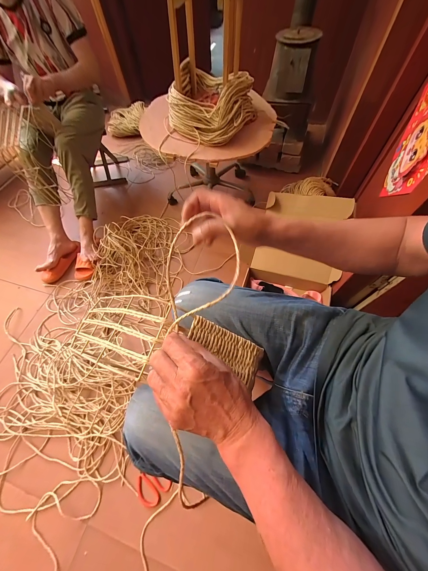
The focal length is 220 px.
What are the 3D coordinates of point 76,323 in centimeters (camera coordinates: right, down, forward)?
(-57.5, 15.7, 89.9)

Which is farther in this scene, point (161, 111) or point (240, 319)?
point (161, 111)

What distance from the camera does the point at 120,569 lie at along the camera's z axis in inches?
22.41

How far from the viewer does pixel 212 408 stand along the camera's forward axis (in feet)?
0.766

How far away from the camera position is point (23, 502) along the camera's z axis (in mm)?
641

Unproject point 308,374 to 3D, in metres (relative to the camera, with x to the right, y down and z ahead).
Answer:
(0.157, 0.148, 0.357)

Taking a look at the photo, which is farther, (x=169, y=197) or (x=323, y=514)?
(x=169, y=197)

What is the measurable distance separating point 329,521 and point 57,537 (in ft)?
2.664

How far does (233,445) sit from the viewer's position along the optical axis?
23.6 centimetres

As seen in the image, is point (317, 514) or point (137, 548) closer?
point (317, 514)

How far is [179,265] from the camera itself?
1.014 m

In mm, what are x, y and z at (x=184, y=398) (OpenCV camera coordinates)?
(-31, 119, 226)

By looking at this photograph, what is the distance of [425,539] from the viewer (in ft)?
0.696

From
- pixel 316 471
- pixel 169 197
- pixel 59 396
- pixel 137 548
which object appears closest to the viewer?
pixel 316 471

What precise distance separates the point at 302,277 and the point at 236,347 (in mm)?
585

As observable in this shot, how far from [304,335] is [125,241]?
2.714 ft

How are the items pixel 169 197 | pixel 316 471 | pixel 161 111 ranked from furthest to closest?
pixel 169 197
pixel 161 111
pixel 316 471

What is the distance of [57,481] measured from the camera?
25.88 inches

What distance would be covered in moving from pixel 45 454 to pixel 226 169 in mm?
1462

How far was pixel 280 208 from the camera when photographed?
0.901 meters

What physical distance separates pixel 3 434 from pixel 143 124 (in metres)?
1.209

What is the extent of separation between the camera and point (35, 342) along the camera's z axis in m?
0.867

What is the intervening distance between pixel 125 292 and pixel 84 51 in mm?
966
